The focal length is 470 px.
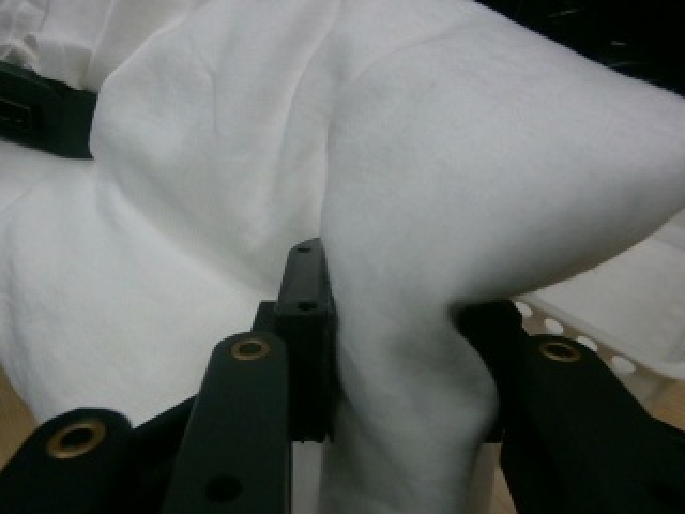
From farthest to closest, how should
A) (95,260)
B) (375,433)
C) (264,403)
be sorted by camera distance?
(95,260) → (375,433) → (264,403)

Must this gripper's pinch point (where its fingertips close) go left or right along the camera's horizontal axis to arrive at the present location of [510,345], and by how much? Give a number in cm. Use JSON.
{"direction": "right", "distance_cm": 2.1}

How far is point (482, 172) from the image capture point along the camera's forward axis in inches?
2.59

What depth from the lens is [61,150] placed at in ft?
0.51

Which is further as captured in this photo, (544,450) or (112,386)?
(112,386)

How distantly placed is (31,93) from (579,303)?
30.8 centimetres

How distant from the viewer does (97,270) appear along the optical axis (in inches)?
4.97

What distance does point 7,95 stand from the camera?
0.15m

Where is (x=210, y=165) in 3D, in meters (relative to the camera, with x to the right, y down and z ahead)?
(-0.034, -0.024, 0.120)

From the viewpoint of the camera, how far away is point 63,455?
0.05m

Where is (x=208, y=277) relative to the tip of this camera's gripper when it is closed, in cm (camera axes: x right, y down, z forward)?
(-4.0, -0.1, 0.6)

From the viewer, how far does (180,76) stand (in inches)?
5.24

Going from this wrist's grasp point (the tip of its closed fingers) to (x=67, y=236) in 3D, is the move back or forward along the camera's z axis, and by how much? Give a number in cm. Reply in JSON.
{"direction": "forward", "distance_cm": 2.7}

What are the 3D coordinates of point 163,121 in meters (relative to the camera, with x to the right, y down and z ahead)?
(-0.052, -0.039, 0.133)

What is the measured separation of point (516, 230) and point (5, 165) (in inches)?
6.98

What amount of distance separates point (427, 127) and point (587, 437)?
0.05 meters

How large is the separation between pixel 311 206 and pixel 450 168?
0.144ft

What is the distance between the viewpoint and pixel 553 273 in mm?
68

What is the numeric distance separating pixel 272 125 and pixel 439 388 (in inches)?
2.85

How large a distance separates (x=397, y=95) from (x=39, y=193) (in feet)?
0.45

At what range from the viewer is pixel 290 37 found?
11.0cm

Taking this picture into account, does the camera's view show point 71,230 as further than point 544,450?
Yes

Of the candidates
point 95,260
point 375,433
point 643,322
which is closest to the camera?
point 375,433

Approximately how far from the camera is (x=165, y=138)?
13.1 cm

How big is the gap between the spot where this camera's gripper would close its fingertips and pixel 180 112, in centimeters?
7.3

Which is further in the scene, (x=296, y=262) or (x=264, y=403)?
(x=296, y=262)

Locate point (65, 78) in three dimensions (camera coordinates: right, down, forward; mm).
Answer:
(-99, -64, 162)
